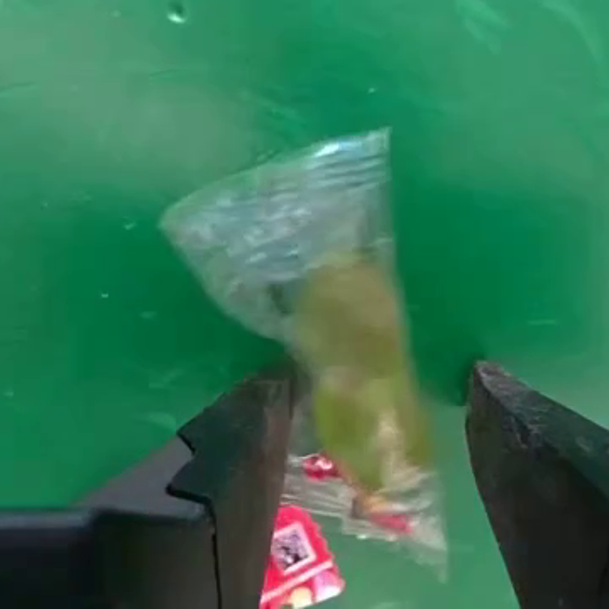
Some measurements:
sideways offset of the red packet near (301, 581) from fingertips: left: 17 mm
the red packet near (301, 581) range from camera: 106 mm
